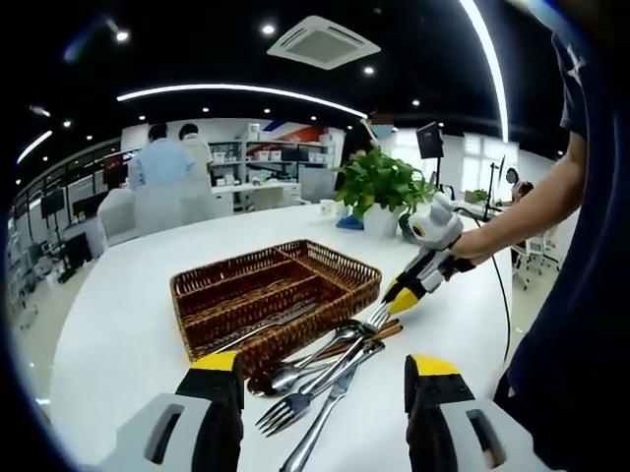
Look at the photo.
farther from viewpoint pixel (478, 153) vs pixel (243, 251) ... pixel (478, 153)
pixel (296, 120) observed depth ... 444 cm
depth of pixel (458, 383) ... 6 cm
